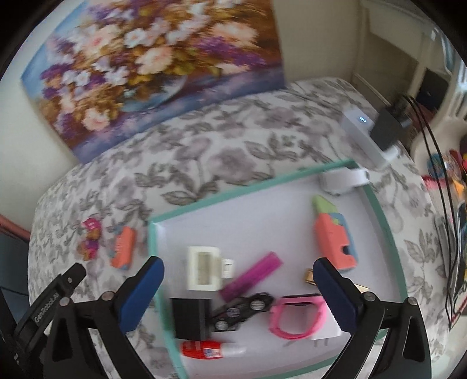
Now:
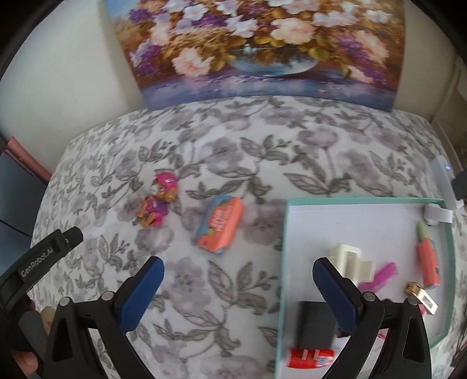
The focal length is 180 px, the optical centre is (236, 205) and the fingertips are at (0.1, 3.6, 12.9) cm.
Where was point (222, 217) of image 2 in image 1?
[120, 243]
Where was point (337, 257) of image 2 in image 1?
[188, 259]
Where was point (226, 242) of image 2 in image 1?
[126, 260]
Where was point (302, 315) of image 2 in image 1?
[173, 310]
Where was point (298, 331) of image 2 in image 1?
[175, 324]
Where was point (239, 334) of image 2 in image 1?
[151, 328]
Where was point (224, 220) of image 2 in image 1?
[121, 245]
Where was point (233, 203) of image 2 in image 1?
[124, 231]
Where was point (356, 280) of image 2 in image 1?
[215, 278]
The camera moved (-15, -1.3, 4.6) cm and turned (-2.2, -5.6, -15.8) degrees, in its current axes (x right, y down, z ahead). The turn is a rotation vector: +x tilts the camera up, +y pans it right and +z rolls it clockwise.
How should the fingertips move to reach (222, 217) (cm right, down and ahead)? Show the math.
Same point in image 1: (120, 243)
Lens distortion: too large to triangulate
Depth by eye ≈ 20.5 cm
Right of the camera = (x − centre x) × depth ÷ focal length = (222 − 236) × 20.5 ÷ 180 = -1.6 cm
Down from the camera = (y − centre y) × depth ÷ focal length = (217 − 205) × 20.5 ÷ 180 = 1.4 cm
Offset = (right, down, depth) − fingertips = (-1.6, 1.4, 20.5) − (0.1, 3.6, 12.9) = (-1.7, -2.2, 7.6) cm
Between the fingers? no
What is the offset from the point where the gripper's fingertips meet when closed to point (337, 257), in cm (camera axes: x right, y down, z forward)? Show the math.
Same point in image 1: (188, 259)
Lens distortion: too large to triangulate
Depth by eye ≈ 15.4 cm
Right of the camera ≈ 10.1 cm
Down from the camera ≈ 5.2 cm
Offset = (right, down, depth) − fingertips = (10.1, 5.2, 15.4) − (0.1, 3.6, 12.9) = (10.0, 1.6, 2.5) cm
Between the fingers? no
